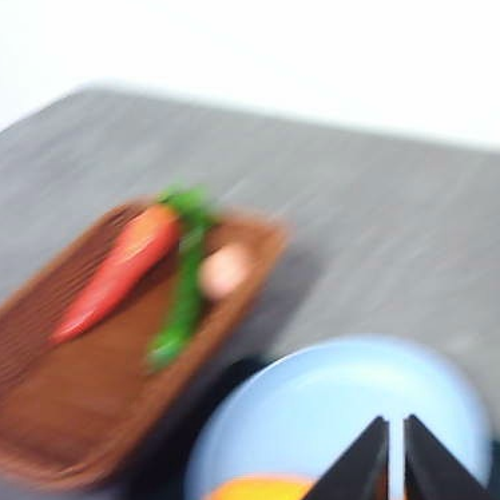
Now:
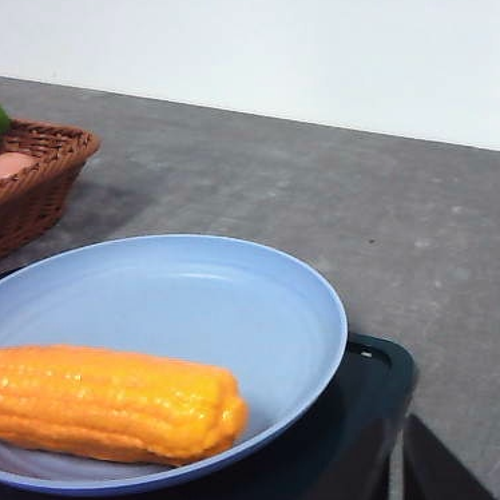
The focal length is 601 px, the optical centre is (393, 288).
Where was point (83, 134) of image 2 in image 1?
[273, 230]
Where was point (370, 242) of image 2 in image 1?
out of view
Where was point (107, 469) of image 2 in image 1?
out of view
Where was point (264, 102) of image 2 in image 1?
[408, 125]
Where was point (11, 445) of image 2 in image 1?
out of view
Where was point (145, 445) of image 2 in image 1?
out of view
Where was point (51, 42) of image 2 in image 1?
[224, 71]
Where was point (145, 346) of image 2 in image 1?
[336, 443]
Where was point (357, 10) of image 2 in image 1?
[498, 45]
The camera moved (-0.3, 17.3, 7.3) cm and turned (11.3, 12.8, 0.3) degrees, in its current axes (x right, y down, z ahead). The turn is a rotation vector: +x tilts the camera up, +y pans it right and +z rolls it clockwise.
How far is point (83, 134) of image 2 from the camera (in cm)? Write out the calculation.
In image 1: (273, 230)
Lens distortion: small
Corrected for the turn = (273, 230) rotated by (-11.3, -12.8, -0.3) degrees = (124, 351)
Shift in y = 351 - 134 = 217 px
Pixels from centre = 351 - 288 = 63 px
Depth = (focal length * move down - pixels from centre * move ahead) / shift = (601 * 17.3 - 63 * 7.3) / 217 = (10397.3 - 459.9) / 217 = 9937.4 / 217 = 45.8 cm
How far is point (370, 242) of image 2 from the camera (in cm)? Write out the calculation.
In image 1: out of view, so can't triangulate
Depth ≈ 48.5 cm
